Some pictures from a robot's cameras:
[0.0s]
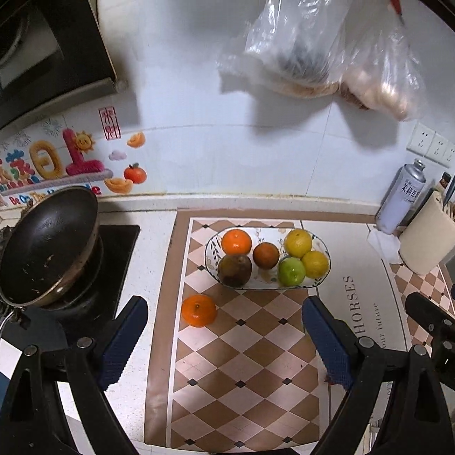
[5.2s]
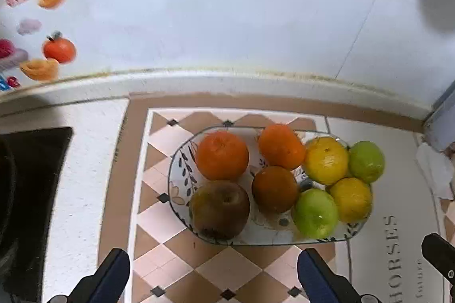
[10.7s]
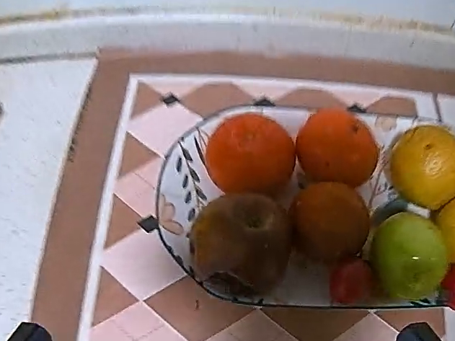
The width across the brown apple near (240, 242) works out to 2.5 inches.
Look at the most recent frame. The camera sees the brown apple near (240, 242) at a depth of 10.2 inches.
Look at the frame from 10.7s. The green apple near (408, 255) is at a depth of 10.2 inches.
